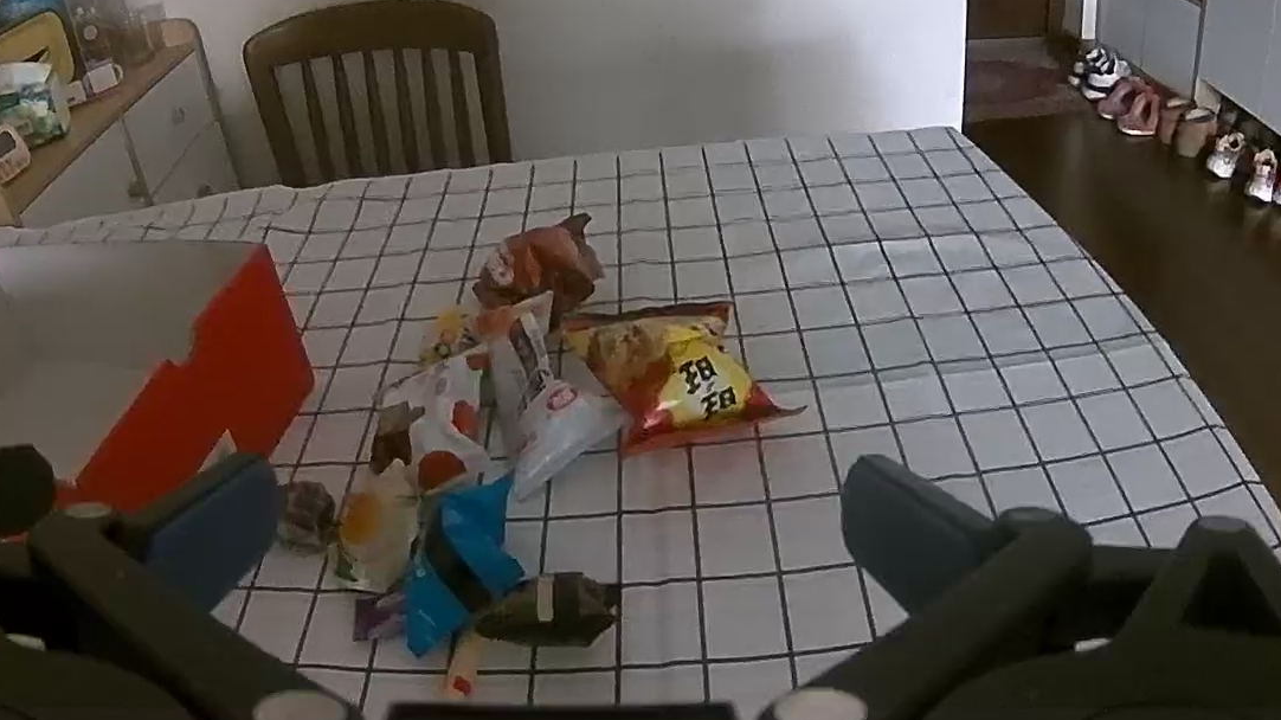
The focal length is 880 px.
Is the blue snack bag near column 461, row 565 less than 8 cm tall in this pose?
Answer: yep
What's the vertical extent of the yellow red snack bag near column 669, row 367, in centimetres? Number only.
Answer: 6.2
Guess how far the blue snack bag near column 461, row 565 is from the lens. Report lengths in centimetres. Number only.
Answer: 35.8
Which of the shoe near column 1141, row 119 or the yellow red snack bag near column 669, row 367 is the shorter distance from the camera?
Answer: yellow red snack bag
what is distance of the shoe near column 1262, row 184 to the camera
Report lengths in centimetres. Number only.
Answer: 180.1
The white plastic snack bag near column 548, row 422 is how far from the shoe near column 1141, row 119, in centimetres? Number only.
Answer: 254.0
